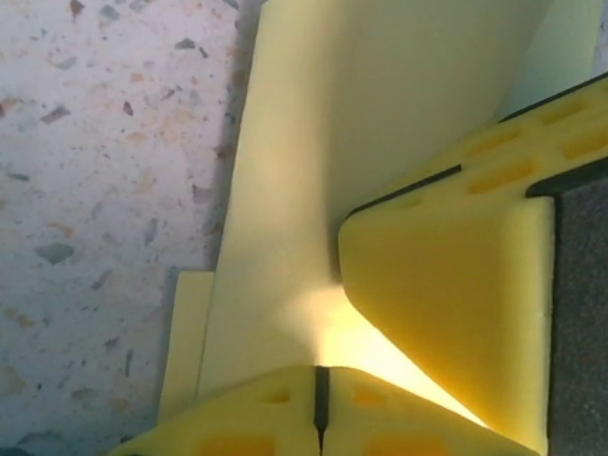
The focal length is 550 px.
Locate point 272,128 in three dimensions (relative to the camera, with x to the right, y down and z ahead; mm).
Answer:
(-5, -16, 86)

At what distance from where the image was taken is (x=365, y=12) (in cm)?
9.3

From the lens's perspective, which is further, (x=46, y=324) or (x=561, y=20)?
(x=561, y=20)

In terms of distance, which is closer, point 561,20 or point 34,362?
point 34,362

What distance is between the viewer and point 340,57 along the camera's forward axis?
0.300 ft

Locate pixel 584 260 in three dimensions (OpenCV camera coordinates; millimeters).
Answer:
(31, 4, 61)

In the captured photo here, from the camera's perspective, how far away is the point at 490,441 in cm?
6.8

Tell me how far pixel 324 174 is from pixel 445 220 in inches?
1.08

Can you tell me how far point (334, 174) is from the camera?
3.68 inches

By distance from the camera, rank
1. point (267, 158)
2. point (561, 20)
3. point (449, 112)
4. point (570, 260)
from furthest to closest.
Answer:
point (561, 20) → point (449, 112) → point (267, 158) → point (570, 260)

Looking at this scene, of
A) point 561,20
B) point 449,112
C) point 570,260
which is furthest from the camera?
point 561,20

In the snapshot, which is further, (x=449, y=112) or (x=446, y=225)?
(x=449, y=112)

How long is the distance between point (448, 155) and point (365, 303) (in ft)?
0.11

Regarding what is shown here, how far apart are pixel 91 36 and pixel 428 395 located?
9.2cm

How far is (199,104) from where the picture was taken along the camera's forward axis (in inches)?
3.18

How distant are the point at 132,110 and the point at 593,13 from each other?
123 millimetres

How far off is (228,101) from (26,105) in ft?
0.09

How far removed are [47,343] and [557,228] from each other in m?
0.06

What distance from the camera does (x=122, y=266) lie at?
0.08 metres

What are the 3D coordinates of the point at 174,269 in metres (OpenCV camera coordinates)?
(-0.019, 0.006, 0.082)

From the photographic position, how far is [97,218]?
7.5cm

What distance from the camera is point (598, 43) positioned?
141 mm

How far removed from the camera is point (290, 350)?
94mm
